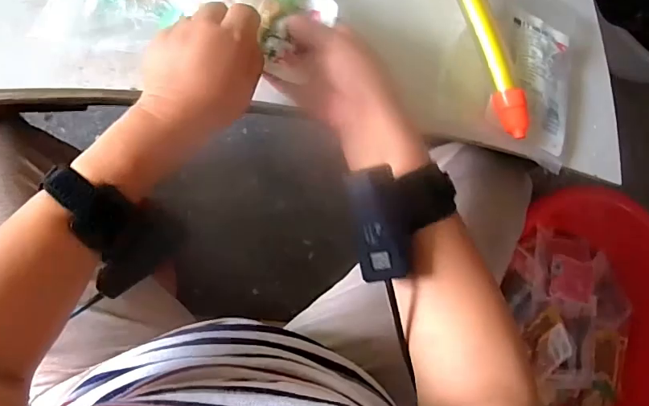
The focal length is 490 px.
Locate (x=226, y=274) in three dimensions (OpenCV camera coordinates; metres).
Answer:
(-0.167, 0.123, 0.826)

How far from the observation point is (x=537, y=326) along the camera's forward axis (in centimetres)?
87.6

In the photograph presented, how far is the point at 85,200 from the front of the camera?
0.26m

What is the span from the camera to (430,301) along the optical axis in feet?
1.04

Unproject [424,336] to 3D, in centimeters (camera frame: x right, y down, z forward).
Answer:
(7.0, 8.7, 32.1)

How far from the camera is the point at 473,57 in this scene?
1.456 feet

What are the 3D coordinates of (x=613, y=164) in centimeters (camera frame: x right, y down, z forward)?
(31.5, -5.5, 46.5)

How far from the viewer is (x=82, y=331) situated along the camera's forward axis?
15.47 inches

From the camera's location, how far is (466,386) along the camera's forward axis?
0.963ft

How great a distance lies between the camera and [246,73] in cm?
31.4

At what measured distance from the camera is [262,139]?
86.4cm

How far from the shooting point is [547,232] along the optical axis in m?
0.89
